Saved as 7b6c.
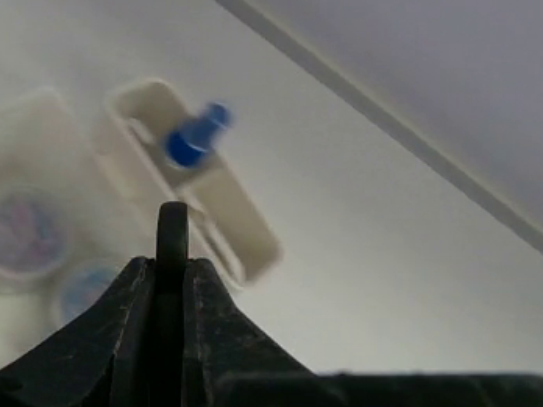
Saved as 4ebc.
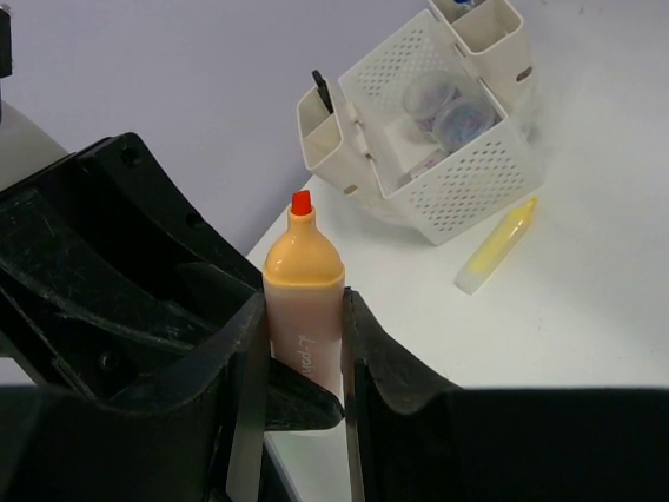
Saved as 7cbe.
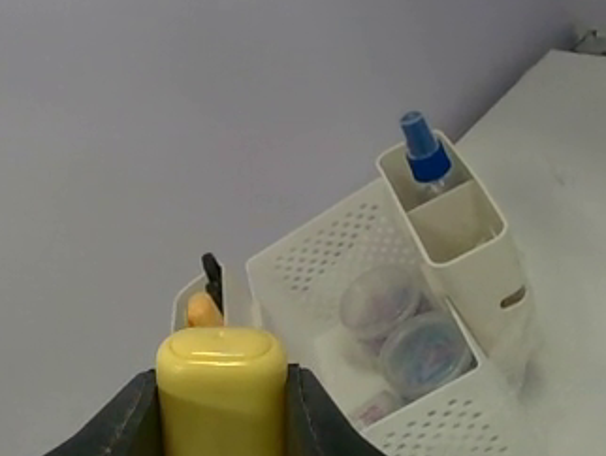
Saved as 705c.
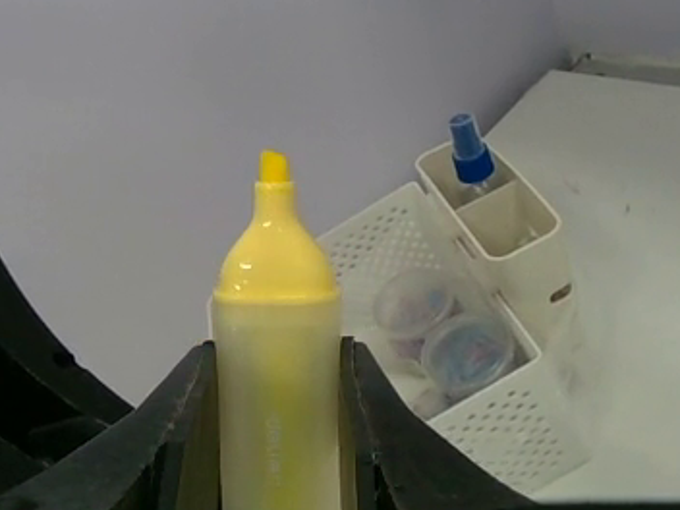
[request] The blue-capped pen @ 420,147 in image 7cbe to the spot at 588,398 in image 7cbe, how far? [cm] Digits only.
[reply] 17.7
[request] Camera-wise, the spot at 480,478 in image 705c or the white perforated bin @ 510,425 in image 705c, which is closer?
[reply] spot at 480,478 in image 705c
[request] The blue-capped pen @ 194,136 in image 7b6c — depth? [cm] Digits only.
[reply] 31.3
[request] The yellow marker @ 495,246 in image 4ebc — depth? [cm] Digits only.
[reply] 42.3
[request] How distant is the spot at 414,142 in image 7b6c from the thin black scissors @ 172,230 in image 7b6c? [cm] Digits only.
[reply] 53.2
